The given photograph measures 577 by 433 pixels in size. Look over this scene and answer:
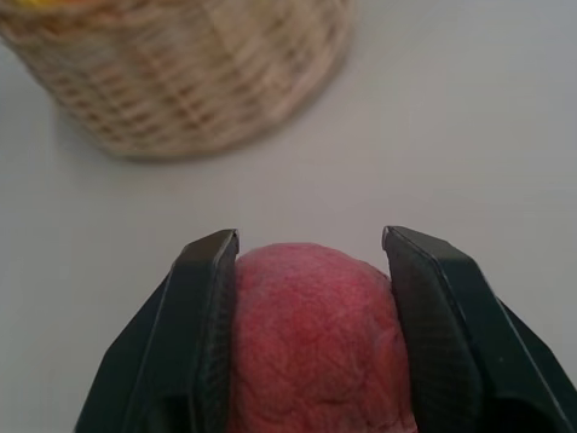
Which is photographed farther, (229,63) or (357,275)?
(229,63)

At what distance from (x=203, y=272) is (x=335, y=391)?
0.089ft

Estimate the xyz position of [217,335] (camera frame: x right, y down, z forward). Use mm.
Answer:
(-10, 17, 68)

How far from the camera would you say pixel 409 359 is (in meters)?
0.079

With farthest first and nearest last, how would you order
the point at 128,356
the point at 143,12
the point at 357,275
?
the point at 143,12 > the point at 357,275 > the point at 128,356

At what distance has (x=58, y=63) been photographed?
0.733ft

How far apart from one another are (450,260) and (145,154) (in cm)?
22.9

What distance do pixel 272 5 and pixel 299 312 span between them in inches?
6.88

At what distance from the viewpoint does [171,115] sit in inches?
9.52

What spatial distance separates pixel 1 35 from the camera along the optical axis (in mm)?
230

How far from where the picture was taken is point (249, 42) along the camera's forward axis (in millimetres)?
216

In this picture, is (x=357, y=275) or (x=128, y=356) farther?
(x=357, y=275)

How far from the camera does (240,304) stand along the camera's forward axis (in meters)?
0.083

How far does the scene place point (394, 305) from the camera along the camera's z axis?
0.286 feet

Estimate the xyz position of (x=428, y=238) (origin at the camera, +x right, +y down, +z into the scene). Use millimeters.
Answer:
(25, 4, 86)

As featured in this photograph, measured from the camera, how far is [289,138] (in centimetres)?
26.9

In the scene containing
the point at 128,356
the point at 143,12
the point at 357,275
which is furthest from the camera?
the point at 143,12

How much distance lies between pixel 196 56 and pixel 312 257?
155 mm

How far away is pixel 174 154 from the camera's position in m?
0.264

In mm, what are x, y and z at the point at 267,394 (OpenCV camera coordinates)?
(-3, 27, 73)

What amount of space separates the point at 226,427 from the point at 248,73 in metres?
0.181

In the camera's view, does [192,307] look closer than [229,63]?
Yes
